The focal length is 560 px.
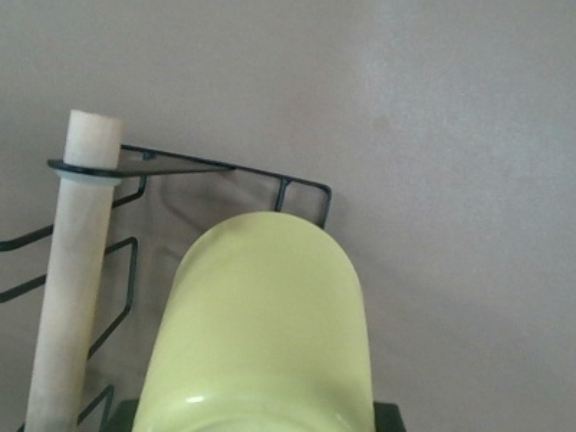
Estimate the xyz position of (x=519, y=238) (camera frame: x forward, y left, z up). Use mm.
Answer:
(304, -128, -13)

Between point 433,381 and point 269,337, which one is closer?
point 269,337

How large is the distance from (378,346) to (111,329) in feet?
0.51

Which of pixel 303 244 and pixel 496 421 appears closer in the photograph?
pixel 303 244

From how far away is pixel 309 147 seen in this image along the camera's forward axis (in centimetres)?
30.9

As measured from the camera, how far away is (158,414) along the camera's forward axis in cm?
12.2

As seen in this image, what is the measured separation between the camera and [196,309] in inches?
5.87

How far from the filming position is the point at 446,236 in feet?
1.01

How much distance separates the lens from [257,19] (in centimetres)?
30.5

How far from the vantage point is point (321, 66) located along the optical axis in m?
0.30

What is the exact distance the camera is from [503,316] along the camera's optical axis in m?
0.31

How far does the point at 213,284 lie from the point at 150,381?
0.03 meters

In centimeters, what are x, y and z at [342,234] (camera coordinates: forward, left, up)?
(31.3, -3.1, -1.1)

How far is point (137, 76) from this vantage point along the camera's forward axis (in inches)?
12.37

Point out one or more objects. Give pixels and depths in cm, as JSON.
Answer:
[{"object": "yellow cup", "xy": [260, 369], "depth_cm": 12.1}]

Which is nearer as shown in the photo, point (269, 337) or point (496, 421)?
point (269, 337)

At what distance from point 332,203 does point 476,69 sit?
106 mm

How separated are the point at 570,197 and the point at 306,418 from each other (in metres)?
0.24
